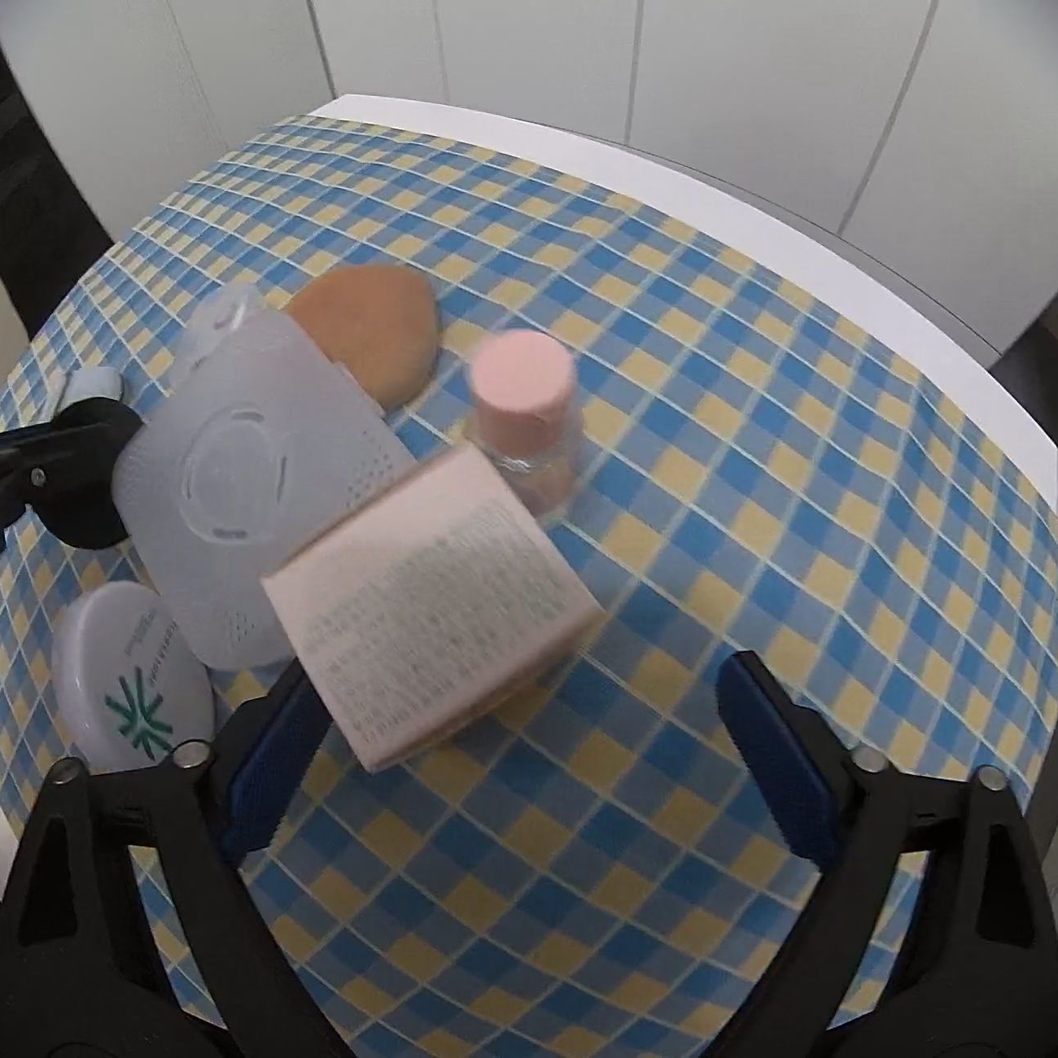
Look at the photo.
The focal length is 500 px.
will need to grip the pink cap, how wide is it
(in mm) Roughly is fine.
19 mm.

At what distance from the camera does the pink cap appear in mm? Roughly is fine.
92 mm.

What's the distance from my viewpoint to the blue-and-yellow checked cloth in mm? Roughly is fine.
108 mm.

